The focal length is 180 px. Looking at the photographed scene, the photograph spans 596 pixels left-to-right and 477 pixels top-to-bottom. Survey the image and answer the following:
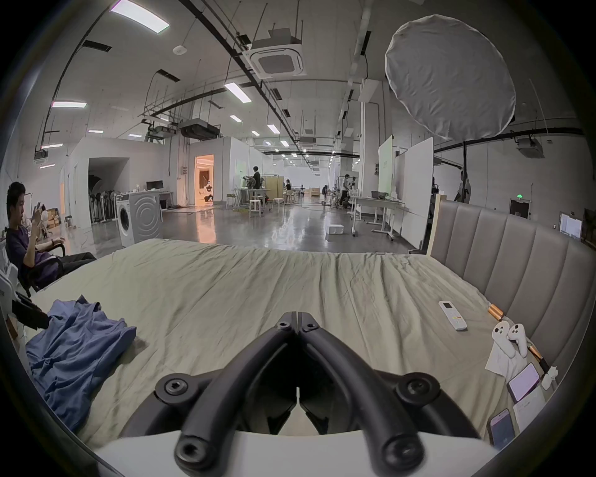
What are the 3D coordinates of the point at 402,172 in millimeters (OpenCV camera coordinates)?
(2150, -1361, 3072)

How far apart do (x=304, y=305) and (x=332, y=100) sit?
7529mm

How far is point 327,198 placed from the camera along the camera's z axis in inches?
269.55

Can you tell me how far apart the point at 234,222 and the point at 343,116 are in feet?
19.477

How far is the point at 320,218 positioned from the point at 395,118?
5022 millimetres

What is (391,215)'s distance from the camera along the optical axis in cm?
360.7

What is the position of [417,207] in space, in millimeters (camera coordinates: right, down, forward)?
(1929, -509, 2404)

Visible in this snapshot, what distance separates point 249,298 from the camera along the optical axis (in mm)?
509

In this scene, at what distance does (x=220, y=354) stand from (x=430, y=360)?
1.542ft

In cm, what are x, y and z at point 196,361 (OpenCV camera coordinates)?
(-21.1, 25.3, 26.5)

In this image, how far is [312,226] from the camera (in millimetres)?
3871

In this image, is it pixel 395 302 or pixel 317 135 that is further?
pixel 317 135

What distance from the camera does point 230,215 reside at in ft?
15.542

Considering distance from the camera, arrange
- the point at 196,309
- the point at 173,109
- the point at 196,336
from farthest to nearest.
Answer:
the point at 173,109
the point at 196,309
the point at 196,336

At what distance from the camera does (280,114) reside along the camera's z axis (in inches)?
246.63

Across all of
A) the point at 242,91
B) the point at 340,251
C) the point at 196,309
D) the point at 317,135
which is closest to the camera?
the point at 196,309

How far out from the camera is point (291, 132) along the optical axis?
7.107 metres

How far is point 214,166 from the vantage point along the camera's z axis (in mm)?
6331

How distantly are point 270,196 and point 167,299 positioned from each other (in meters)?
6.530

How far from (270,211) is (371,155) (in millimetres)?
3780

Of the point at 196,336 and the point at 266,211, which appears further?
the point at 266,211

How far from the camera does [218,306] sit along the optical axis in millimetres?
458

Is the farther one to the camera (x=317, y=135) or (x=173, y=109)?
(x=317, y=135)
